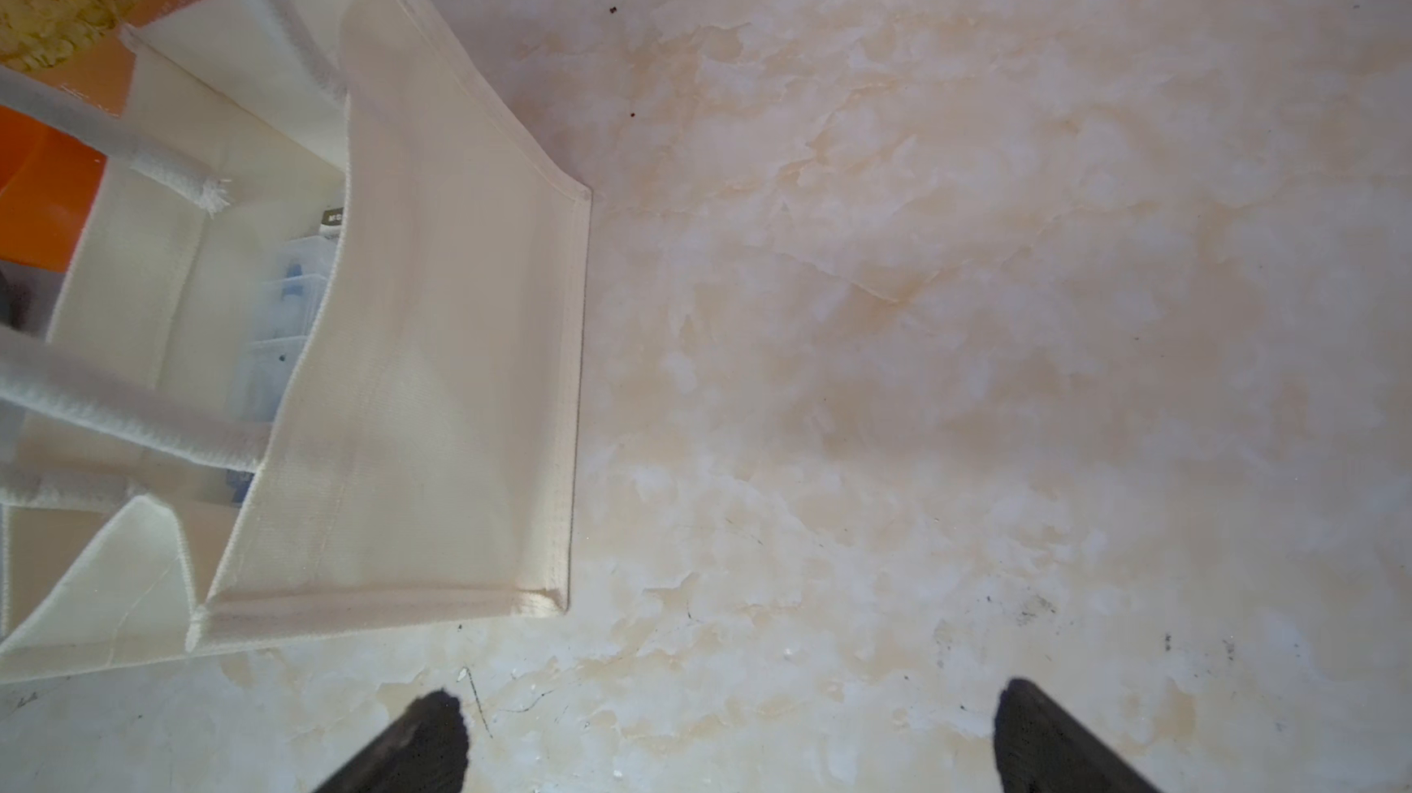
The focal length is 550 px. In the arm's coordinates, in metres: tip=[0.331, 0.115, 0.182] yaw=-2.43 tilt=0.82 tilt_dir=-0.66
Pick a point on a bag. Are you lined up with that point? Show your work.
Bag: at (400, 520)
Where the gripper would land, going straight down: (808, 657)
Error right in the picture ≈ -0.143 m
Error up in the picture ≈ 0.047 m
Picture right, in the arm's axes = (cos(yaw), sin(yaw)) = (cos(-2.43), sin(-2.43)) = (-0.757, -0.653)
Picture up, in the arm's axes = (-sin(yaw), cos(yaw)) = (0.653, -0.757)
Move = error right × picture right + error up × picture up = -0.143 × (-0.757, -0.653) + 0.047 × (0.653, -0.757) = (0.139, 0.058) m
New position = tip + move = (0.331, 0.115) + (0.139, 0.058) = (0.470, 0.173) m
Distance to move = √(0.139² + 0.058²) = 0.151 m
Lined up (within 0.02 m)? 0.151 ≥ 0.02, so no
